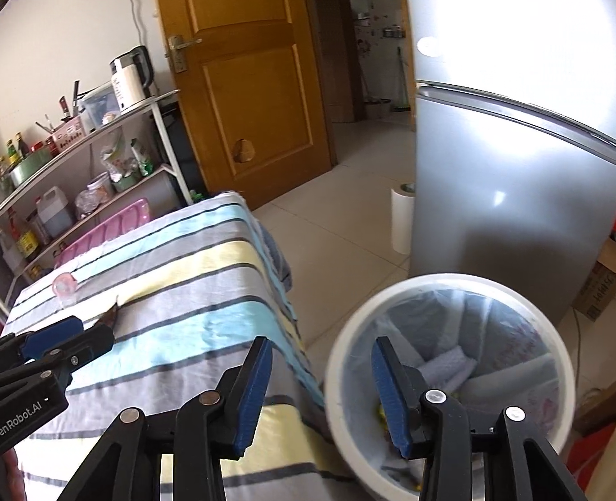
the point at 356,181–the white bin @ 412,284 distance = 133.8 cm
the white bin @ 412,284 depth from viewpoint = 28.0 cm
Distance (the point at 209,349, the point at 206,316) = 3.8 cm
